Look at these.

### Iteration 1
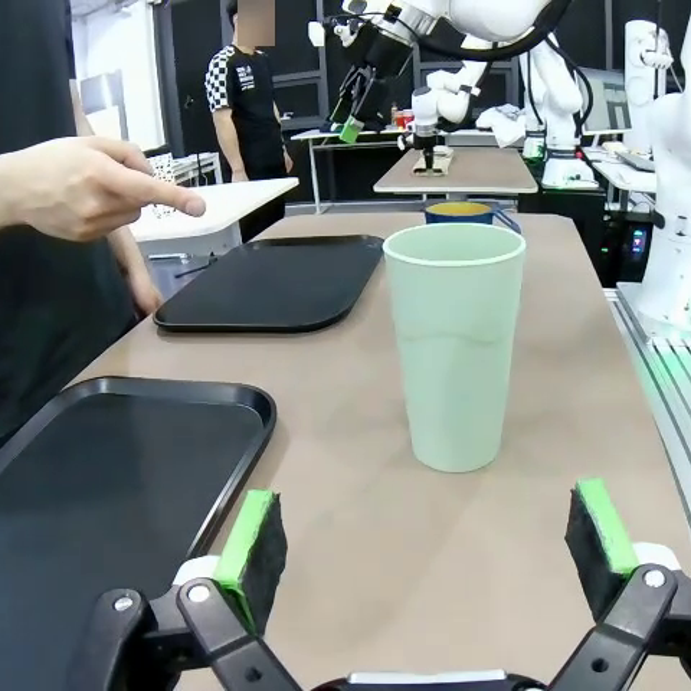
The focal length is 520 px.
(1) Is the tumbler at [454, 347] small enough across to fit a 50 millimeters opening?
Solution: no

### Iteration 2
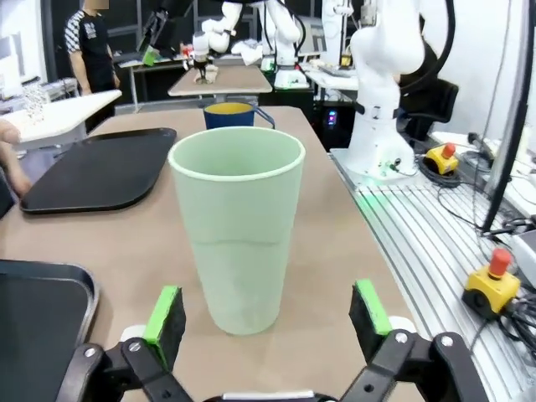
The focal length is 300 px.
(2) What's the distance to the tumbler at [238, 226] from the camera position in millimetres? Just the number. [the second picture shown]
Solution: 177
